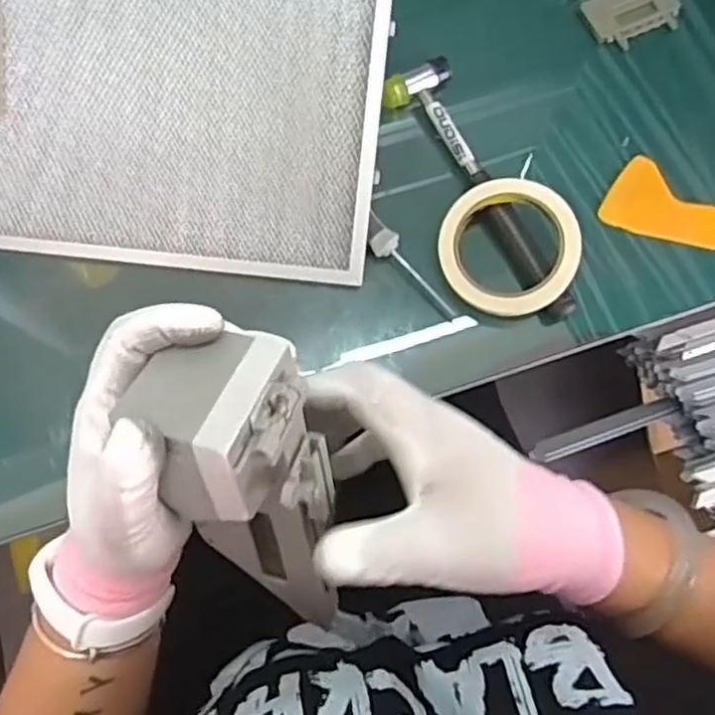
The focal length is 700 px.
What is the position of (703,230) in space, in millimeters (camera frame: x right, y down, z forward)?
(284, -108, 587)

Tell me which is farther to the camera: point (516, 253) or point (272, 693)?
point (516, 253)

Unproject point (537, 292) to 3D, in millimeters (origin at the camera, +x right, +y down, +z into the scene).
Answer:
(134, -51, 530)

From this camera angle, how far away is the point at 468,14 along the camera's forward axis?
925mm

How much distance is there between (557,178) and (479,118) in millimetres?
149

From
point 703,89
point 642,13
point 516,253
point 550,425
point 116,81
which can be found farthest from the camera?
point 550,425

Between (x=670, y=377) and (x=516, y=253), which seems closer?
(x=516, y=253)

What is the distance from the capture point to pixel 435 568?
0.984ft

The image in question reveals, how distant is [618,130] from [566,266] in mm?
404

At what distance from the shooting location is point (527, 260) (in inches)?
21.71

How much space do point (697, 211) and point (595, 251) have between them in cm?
41.9

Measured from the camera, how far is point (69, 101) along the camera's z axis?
0.501 m

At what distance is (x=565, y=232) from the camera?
1.732ft

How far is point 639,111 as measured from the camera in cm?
78.7

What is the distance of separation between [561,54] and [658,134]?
0.591ft

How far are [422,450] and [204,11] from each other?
1.224 feet

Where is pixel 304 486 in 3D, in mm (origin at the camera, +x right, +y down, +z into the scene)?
(-23, 53, 300)

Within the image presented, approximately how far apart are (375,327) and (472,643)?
277 mm

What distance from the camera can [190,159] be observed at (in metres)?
0.519

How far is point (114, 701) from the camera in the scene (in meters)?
0.356

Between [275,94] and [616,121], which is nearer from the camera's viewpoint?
[275,94]

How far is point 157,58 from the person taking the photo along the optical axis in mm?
498

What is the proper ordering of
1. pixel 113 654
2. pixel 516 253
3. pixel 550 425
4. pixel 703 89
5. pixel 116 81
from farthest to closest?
pixel 550 425, pixel 703 89, pixel 516 253, pixel 116 81, pixel 113 654
